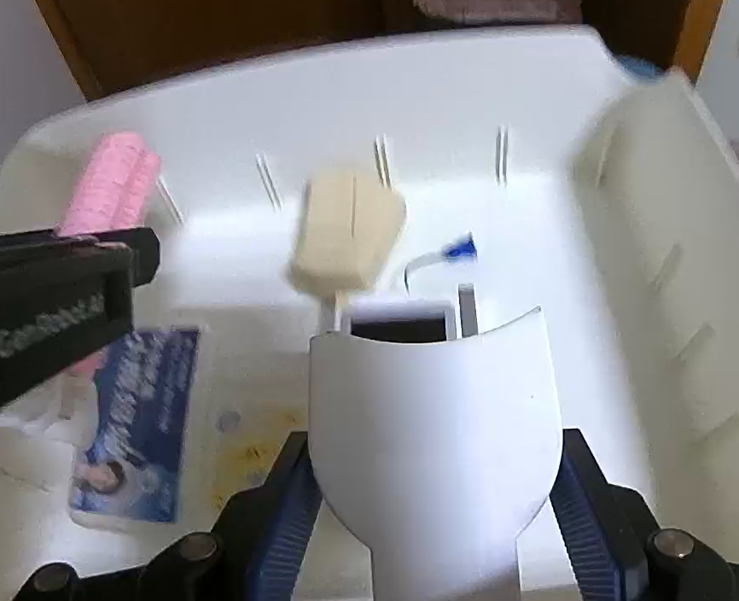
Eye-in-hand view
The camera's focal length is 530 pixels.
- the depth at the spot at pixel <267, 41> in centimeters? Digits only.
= 113.4
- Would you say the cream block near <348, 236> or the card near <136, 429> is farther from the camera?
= cream block
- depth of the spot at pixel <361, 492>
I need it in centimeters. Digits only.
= 9.0
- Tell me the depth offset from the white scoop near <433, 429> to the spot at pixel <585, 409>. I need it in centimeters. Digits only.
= 9.8
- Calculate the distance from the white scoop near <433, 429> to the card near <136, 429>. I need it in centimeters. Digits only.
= 13.5
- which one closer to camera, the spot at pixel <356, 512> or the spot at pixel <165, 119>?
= spot at pixel <356, 512>
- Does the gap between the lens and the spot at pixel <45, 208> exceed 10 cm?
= yes
